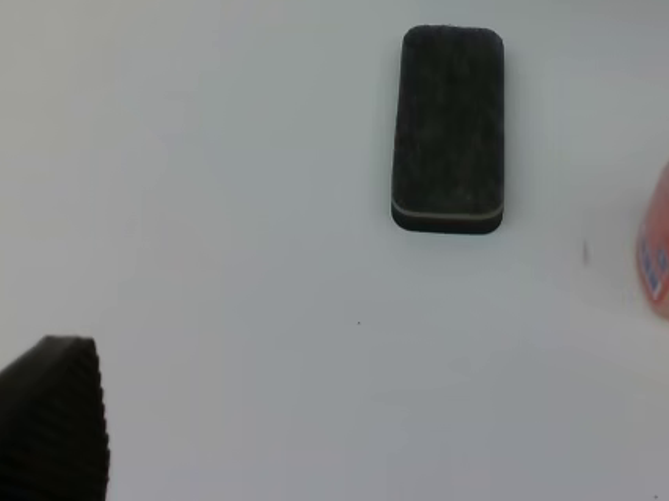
The width across the eraser at pixel [449, 129] works out to 0.042 m.
Relative to the camera, the eraser at pixel [449, 129] sits at a depth of 0.378 m.
